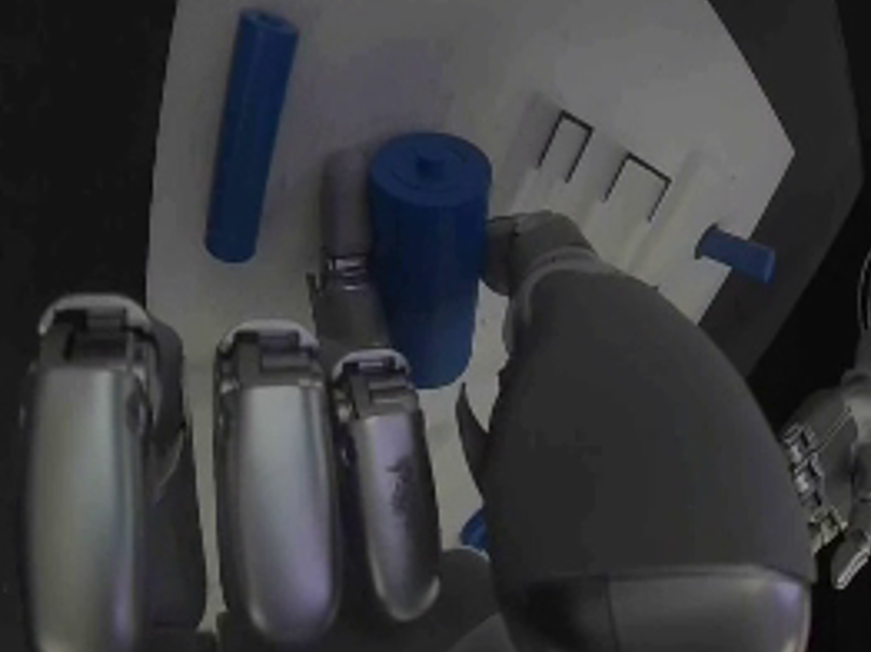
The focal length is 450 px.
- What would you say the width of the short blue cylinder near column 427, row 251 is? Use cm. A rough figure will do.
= 3
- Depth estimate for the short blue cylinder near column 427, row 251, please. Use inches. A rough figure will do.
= 4
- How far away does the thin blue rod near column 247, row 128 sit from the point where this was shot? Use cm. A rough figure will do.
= 10
